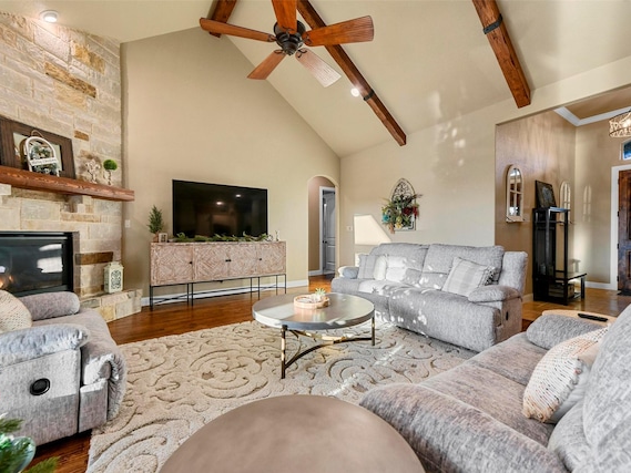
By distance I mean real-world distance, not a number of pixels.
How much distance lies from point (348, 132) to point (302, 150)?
1.01 meters

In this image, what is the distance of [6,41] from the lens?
2.84 metres

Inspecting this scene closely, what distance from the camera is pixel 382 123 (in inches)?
213

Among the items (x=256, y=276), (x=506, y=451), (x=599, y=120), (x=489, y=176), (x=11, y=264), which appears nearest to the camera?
(x=506, y=451)

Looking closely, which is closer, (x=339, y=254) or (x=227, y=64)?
(x=227, y=64)

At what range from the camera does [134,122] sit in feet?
14.1

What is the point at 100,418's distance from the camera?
158cm

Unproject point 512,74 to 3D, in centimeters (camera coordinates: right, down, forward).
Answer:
(233, -191, 353)

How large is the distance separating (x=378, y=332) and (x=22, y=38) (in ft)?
15.3

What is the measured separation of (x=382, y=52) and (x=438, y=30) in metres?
0.81

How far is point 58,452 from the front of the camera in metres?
1.46

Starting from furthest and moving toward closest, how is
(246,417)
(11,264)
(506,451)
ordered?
(11,264), (246,417), (506,451)

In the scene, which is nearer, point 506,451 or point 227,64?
point 506,451

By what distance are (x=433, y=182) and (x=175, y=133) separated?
4208 millimetres

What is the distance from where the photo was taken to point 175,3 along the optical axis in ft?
12.4

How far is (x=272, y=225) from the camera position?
19.0 ft

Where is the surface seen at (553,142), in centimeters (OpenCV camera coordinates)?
(443, -175, 556)

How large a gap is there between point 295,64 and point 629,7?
4.00 m

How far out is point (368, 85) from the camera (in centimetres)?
478

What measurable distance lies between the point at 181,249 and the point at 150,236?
0.61m

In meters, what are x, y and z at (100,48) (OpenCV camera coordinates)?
(-2.71, -2.37, 3.76)

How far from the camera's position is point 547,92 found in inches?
144

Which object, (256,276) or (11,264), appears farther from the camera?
(256,276)
